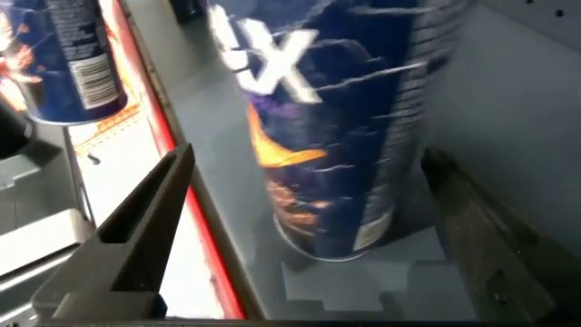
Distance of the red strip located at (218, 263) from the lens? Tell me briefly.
The distance between the lens and the red strip located at (218, 263) is 16.7 centimeters.
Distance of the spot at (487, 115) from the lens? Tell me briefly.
The distance between the lens and the spot at (487, 115) is 20.5 centimeters.
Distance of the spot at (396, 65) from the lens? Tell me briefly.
The distance between the lens and the spot at (396, 65) is 6.0 centimeters.
